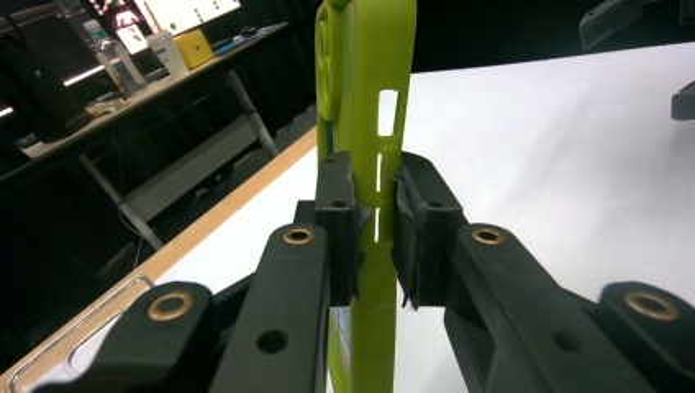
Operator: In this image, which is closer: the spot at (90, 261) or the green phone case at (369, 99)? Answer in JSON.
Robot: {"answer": "green phone case at (369, 99)"}
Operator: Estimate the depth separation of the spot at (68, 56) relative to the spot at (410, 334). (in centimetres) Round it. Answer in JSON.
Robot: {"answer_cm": 104}
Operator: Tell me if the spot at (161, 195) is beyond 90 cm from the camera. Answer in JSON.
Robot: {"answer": true}
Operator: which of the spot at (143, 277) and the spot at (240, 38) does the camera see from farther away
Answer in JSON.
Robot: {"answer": "spot at (240, 38)"}
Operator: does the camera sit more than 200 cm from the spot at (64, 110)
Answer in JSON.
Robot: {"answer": false}
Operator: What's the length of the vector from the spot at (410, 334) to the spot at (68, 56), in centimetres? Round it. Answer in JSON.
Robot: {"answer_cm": 160}
